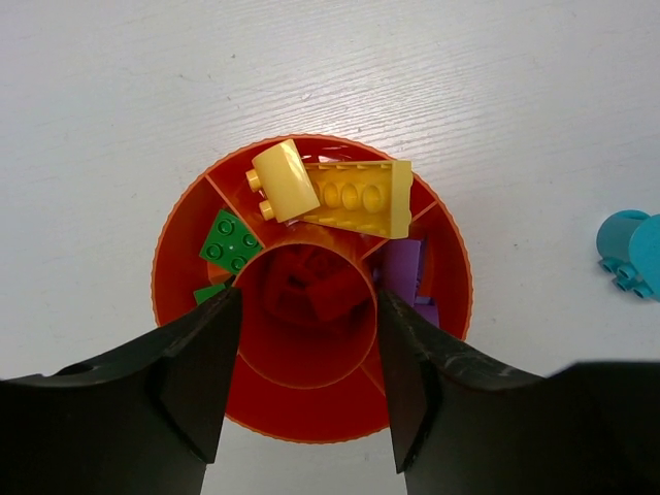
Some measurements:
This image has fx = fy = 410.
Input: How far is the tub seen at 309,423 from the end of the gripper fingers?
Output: 9.3 cm.
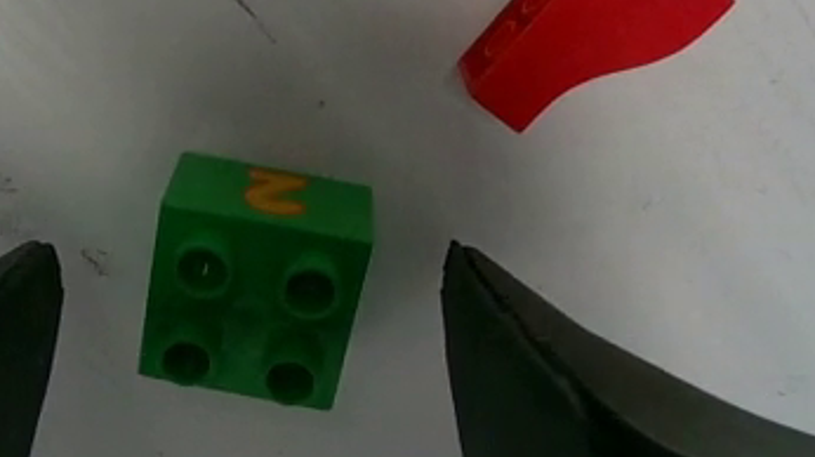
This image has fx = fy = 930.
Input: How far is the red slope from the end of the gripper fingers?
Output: 6.5 cm.
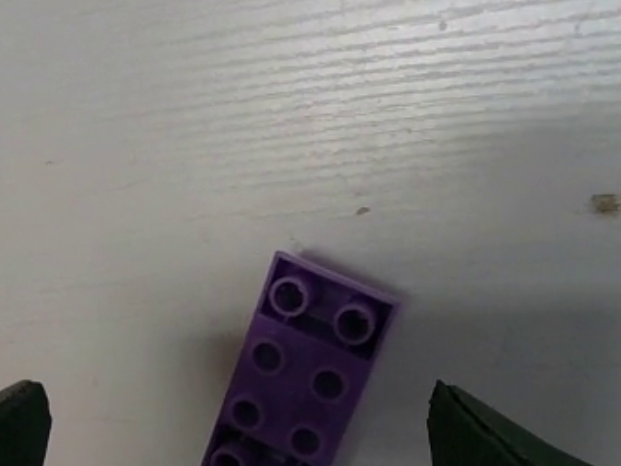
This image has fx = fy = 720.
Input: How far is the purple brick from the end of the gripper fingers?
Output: 2.9 cm.
